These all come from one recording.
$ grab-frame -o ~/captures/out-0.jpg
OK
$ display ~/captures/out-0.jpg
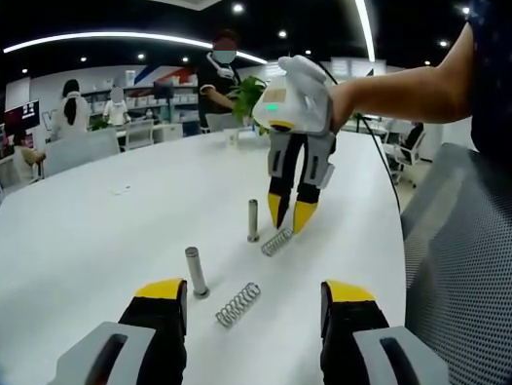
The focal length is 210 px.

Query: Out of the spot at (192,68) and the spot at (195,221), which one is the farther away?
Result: The spot at (192,68).
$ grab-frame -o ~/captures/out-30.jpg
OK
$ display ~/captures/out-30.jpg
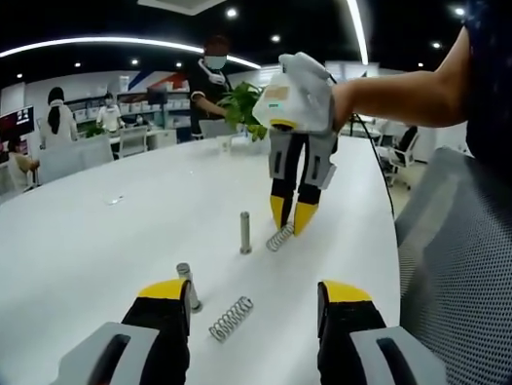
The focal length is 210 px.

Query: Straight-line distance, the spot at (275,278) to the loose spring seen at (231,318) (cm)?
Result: 7 cm.
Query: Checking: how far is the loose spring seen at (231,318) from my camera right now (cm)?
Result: 17 cm.
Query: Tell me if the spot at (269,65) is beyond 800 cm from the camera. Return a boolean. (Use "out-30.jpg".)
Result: False
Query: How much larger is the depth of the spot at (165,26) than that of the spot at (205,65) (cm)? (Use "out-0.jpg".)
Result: 139 cm.
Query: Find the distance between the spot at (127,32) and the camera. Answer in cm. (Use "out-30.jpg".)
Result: 230 cm.
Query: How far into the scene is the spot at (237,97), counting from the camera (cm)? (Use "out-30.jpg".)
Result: 82 cm.
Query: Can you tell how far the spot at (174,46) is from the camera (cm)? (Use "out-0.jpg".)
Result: 373 cm.
